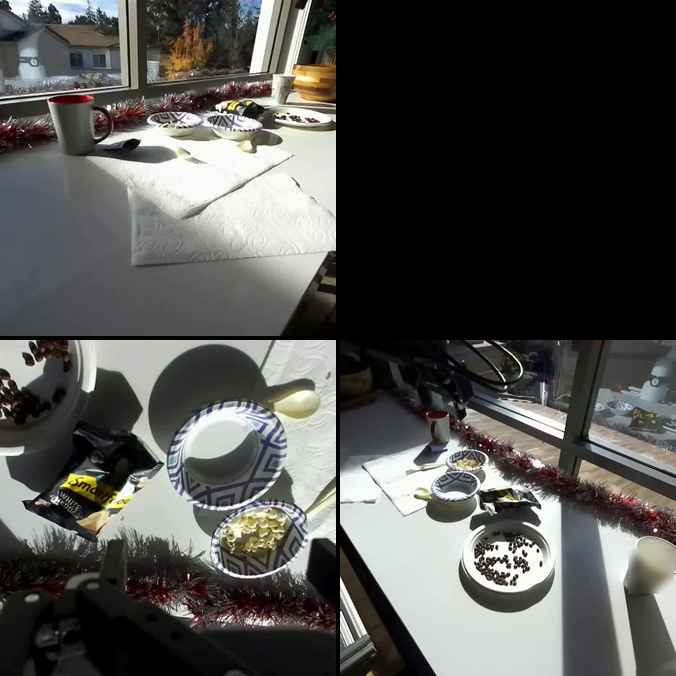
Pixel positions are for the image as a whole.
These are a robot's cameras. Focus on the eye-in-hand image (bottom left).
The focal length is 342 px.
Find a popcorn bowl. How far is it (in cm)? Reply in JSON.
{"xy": [254, 564], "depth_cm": 54.3}
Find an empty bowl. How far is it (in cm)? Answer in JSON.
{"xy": [226, 452], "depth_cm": 45.7}
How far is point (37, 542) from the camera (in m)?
0.54
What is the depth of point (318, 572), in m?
0.15
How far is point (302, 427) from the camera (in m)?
0.44
